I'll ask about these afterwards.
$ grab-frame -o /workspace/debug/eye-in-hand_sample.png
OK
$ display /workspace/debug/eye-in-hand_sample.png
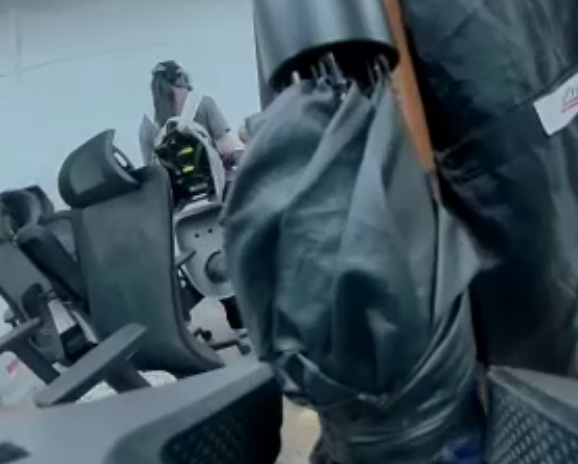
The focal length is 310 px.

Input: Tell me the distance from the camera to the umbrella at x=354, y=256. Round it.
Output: Somewhere near 6 centimetres.
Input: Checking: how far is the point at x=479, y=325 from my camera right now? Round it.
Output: It's 14 centimetres away.
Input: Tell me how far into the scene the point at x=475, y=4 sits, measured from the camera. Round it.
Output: Roughly 9 centimetres.
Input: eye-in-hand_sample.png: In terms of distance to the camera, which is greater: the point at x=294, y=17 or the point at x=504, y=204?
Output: Probably the point at x=504, y=204.
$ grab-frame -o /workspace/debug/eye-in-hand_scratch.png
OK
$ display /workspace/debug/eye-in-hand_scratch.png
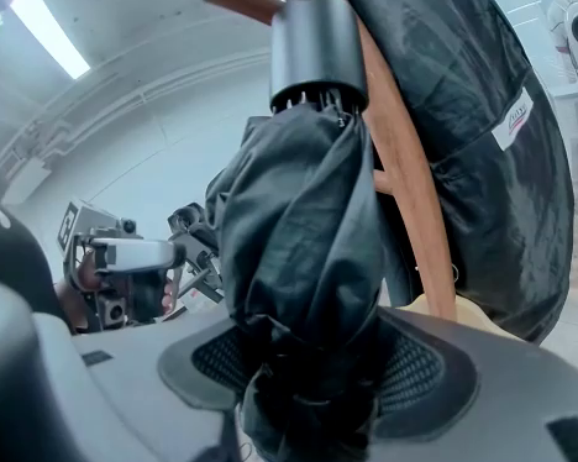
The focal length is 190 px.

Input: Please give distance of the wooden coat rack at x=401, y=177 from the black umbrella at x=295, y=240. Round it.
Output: Close to 10 centimetres.
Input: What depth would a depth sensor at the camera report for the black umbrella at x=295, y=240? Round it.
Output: 7 centimetres, roughly.
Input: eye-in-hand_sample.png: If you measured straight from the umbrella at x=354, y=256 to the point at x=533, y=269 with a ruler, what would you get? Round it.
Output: About 11 centimetres apart.
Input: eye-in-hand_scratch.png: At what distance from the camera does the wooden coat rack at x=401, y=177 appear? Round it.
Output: Its depth is about 11 centimetres.
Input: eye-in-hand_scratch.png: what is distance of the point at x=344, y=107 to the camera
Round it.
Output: Depth: 8 centimetres.
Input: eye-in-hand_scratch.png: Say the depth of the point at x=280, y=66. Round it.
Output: 8 centimetres from the camera.
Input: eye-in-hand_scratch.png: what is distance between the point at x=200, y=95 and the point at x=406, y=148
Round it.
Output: Close to 333 centimetres.
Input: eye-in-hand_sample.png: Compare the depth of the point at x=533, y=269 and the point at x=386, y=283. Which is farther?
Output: the point at x=533, y=269
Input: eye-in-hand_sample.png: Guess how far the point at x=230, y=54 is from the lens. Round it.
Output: Depth: 299 centimetres.
